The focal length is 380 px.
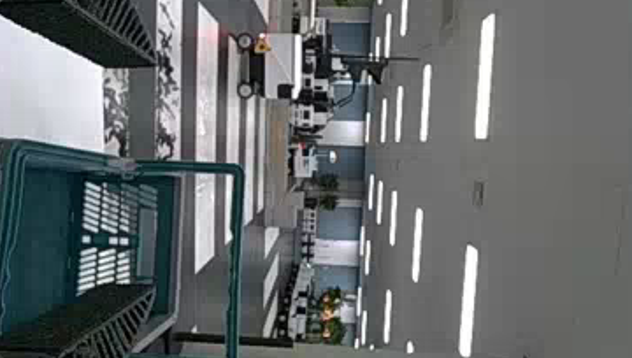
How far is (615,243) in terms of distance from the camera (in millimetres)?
2183

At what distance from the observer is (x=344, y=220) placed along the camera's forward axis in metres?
13.711

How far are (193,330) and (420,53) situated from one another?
5.778 m

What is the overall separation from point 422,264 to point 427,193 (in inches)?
44.89

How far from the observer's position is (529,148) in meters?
3.128

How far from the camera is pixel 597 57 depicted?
239.6 centimetres

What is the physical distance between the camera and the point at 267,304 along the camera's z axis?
736.0 centimetres

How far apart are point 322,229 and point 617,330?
11760 millimetres

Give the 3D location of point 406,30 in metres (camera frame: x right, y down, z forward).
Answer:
(1.864, -3.083, 7.937)

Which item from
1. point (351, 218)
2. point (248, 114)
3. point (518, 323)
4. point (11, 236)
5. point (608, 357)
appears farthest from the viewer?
point (351, 218)

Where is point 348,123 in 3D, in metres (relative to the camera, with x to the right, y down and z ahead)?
(1.114, -1.934, 13.361)

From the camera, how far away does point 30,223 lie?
1.388 feet

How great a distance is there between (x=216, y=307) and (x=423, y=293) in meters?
3.406

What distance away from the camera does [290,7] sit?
25.198 ft

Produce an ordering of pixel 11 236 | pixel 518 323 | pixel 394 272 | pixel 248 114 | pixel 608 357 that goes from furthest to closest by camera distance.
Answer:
pixel 394 272, pixel 248 114, pixel 518 323, pixel 608 357, pixel 11 236

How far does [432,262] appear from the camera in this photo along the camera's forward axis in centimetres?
561.6

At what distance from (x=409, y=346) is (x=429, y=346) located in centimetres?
122.2

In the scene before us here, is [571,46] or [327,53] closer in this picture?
[571,46]

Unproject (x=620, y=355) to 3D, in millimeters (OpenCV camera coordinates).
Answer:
(1643, 955, 2130)

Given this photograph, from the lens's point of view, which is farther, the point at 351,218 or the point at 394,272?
the point at 351,218

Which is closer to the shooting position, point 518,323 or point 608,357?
point 608,357

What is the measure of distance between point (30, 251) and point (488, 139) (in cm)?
408.5

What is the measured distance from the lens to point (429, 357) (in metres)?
2.982
